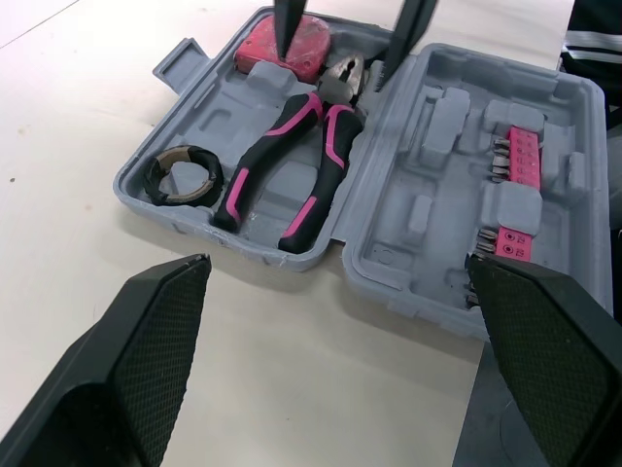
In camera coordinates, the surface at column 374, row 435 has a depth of 14.9 centimetres.
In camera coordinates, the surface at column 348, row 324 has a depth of 17.2 centimetres.
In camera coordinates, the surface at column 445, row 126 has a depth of 22.3 centimetres.
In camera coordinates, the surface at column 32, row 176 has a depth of 22.2 centimetres.
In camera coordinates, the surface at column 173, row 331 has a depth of 7.5 centimetres.
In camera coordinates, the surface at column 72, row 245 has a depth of 19.4 centimetres.
